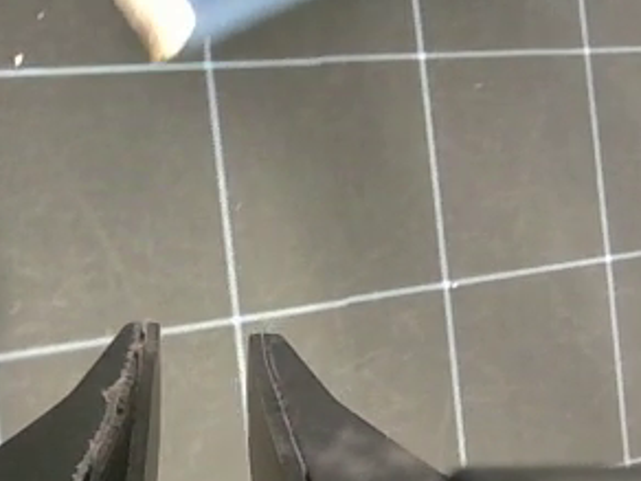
nearest to cam (the point at (624, 424)|the point at (51, 286)): The point at (51, 286)
depth at the point at (49, 337): 32.8 cm
d(the point at (49, 337), the point at (194, 77)): 12.3 cm
